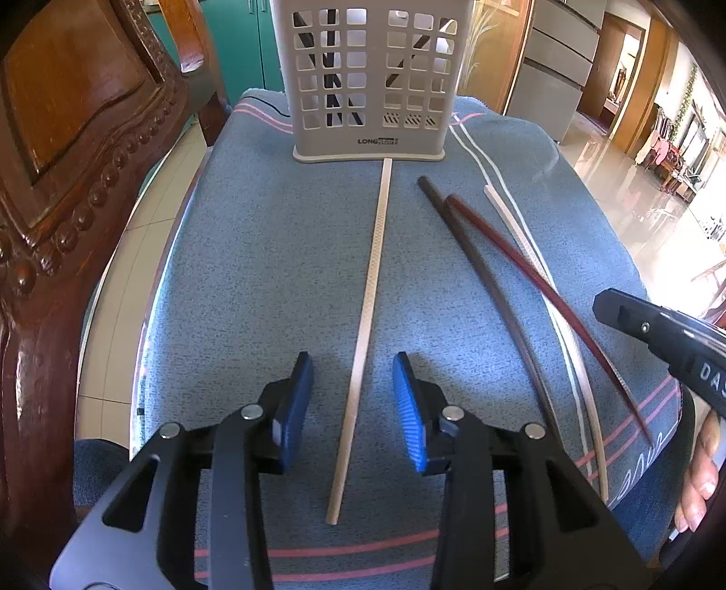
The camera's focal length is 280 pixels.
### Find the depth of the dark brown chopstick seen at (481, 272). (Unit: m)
0.153 m.

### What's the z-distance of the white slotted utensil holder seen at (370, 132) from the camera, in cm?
19.5 cm.

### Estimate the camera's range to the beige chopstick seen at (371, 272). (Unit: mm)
152 mm.

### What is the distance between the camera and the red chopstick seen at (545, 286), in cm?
14.4 cm.

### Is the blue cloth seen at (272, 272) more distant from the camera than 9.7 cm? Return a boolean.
True

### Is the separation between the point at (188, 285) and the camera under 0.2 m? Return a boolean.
True

